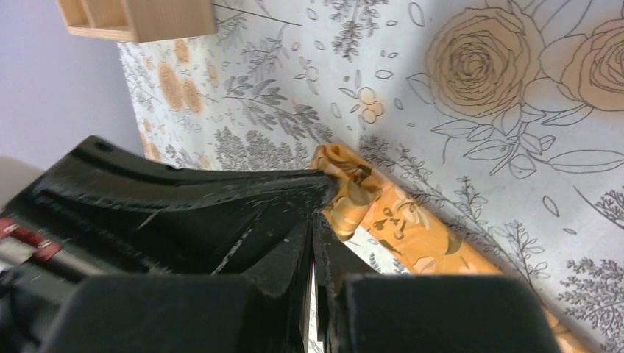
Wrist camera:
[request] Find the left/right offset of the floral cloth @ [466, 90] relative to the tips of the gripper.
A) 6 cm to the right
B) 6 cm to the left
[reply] A
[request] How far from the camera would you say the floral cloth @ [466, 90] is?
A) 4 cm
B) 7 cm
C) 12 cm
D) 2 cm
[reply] C
